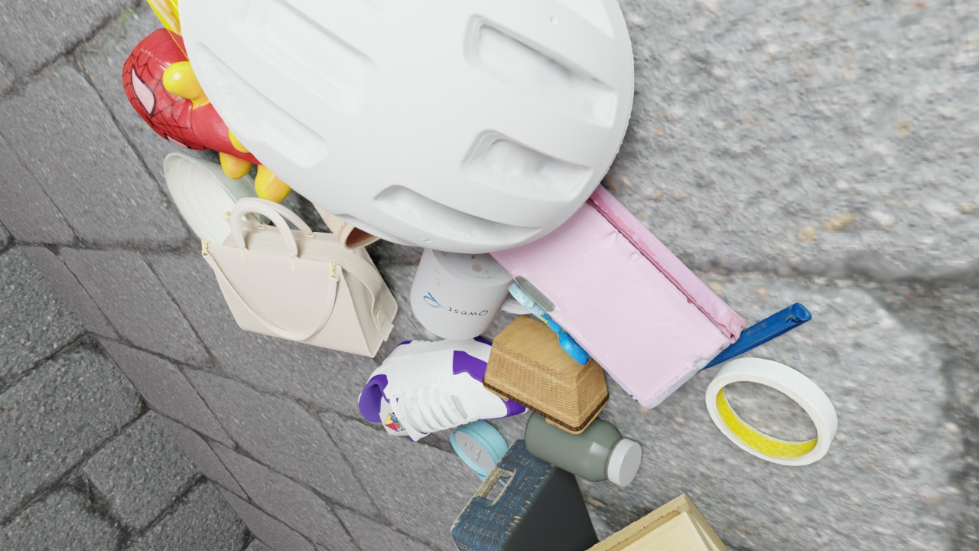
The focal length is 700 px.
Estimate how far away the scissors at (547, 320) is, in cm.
58.3
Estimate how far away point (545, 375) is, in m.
0.627
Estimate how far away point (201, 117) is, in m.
0.664
